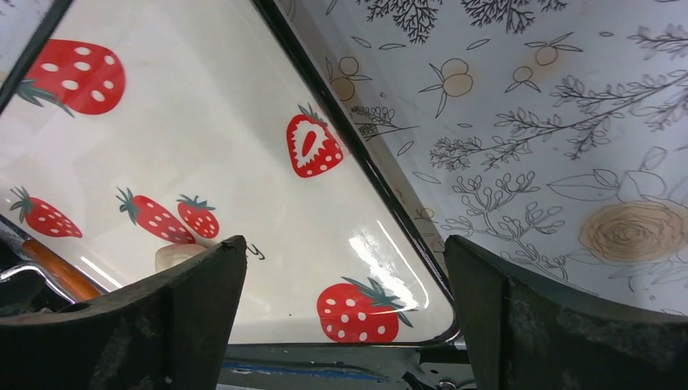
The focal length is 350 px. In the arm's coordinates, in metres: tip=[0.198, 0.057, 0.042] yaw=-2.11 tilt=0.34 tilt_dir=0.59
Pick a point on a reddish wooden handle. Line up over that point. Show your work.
Reddish wooden handle: at (70, 278)
Going straight down, the gripper lands at: (369, 186)
Offset right in the picture ~ -0.335 m
Offset up in the picture ~ -0.207 m
Picture right, in the arm's axes = (cos(yaw), sin(yaw)) = (cos(-2.11), sin(-2.11)) = (-0.513, -0.858)
Picture up, in the arm's axes = (-sin(yaw), cos(yaw)) = (0.858, -0.513)
Move = offset right * picture right + offset up * picture up = -0.335 * (-0.513, -0.858) + (-0.207) * (0.858, -0.513) = (-0.006, 0.394) m
New position = tip + move = (0.198, 0.057) + (-0.006, 0.394) = (0.192, 0.451) m
Length of the move = sqrt((-0.006)**2 + 0.394**2) = 0.394 m
Lined up before the move (within 0.02 m)? 0.394 >= 0.02, so no
